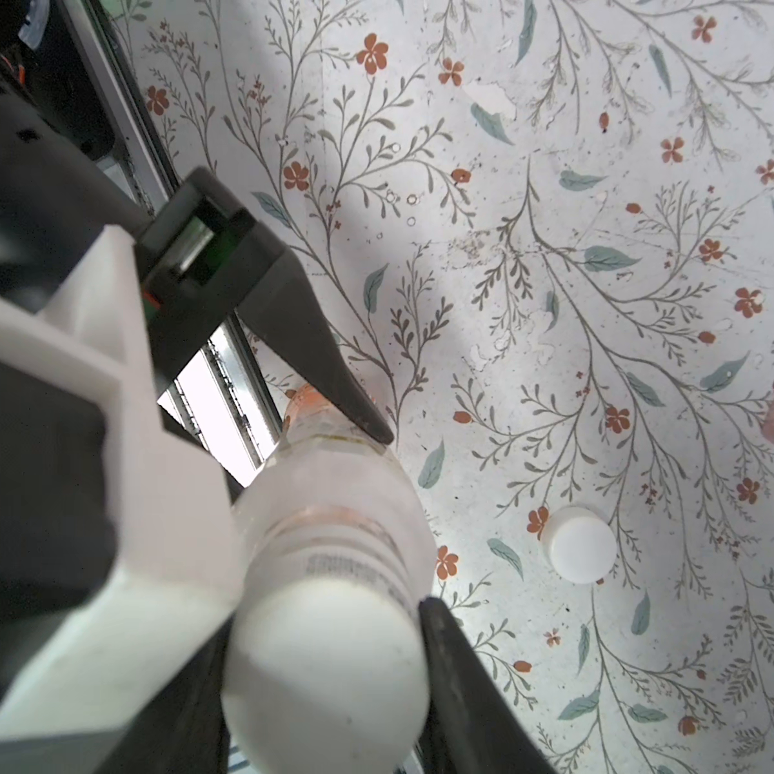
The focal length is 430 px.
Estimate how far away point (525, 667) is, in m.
0.274
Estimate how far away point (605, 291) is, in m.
0.254
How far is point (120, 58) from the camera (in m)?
0.256
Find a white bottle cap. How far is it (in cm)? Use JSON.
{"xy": [578, 538], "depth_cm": 25.5}
